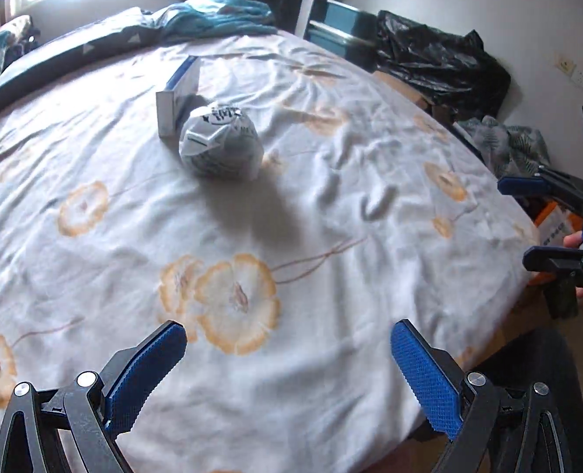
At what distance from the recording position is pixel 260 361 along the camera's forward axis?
168mm

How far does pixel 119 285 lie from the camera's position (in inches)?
7.12

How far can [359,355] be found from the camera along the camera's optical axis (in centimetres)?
18.1

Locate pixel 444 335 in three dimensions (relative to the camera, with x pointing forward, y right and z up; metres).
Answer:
(0.199, 0.137, -0.086)

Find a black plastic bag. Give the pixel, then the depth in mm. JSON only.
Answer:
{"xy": [440, 66], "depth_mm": 924}

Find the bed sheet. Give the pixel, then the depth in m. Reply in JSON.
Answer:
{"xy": [327, 237], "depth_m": 0.240}

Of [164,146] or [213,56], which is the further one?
[213,56]

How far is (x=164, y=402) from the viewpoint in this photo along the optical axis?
0.138 meters

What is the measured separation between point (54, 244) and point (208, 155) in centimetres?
18.0

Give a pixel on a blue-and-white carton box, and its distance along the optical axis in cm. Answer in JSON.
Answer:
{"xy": [176, 97], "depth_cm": 26.7}

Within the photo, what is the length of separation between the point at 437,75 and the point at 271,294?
4.326 ft

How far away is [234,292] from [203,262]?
0.117 feet

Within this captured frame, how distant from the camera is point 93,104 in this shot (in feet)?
1.120

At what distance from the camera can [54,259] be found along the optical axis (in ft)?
0.585

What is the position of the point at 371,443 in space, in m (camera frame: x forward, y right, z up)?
(0.143, 0.059, -0.146)

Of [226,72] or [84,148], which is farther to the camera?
[226,72]

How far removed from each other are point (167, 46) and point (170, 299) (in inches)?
28.08

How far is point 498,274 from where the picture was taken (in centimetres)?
26.0

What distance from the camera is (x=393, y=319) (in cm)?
20.1

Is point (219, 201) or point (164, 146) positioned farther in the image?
point (164, 146)
